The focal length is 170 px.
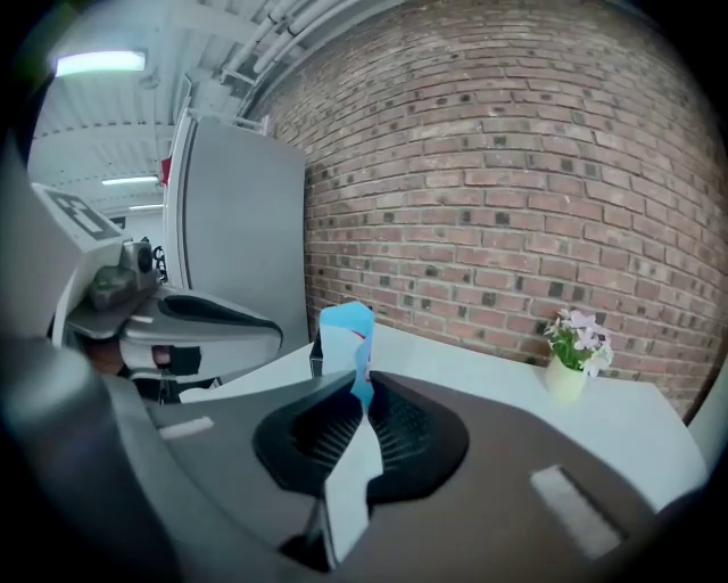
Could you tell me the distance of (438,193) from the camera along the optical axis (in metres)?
0.464

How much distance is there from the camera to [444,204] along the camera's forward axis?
0.463 meters

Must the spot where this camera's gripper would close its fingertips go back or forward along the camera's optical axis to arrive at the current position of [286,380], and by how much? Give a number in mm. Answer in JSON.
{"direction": "forward", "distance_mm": 243}

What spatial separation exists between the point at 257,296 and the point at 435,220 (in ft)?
2.307

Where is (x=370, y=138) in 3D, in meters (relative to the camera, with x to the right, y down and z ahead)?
(0.014, -0.572, 0.542)

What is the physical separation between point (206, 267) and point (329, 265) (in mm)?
494

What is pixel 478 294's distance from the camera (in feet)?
1.500

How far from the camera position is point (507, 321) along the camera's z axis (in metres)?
0.416

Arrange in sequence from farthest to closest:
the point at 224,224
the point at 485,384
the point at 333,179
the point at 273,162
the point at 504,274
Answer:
the point at 333,179
the point at 273,162
the point at 224,224
the point at 504,274
the point at 485,384

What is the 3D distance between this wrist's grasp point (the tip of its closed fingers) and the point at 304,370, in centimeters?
35.5

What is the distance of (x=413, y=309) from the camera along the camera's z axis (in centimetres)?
58.9

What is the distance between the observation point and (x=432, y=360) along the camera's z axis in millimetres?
450

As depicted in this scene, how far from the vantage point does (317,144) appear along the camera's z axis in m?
0.693

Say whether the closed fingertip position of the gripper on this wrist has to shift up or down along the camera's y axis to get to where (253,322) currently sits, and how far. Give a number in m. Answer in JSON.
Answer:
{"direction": "up", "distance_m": 0.027}

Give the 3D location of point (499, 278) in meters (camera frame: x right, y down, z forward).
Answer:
(0.375, -0.024, 0.414)

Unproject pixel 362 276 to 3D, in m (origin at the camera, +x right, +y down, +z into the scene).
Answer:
(-0.017, -0.043, 0.690)

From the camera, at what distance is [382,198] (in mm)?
572

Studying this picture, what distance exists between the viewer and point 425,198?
1.606 ft

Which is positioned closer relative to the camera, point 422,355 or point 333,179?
point 422,355

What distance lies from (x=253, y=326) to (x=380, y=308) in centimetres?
58.0

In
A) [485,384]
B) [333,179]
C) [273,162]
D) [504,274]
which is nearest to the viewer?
[485,384]

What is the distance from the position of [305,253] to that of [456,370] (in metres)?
0.845

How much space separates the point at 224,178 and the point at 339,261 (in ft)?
1.792

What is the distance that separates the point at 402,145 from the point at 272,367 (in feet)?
2.590

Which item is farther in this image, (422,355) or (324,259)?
(324,259)

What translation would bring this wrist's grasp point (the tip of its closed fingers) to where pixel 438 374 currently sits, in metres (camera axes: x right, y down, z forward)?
(0.191, 0.171, 0.289)

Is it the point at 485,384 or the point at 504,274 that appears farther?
the point at 504,274
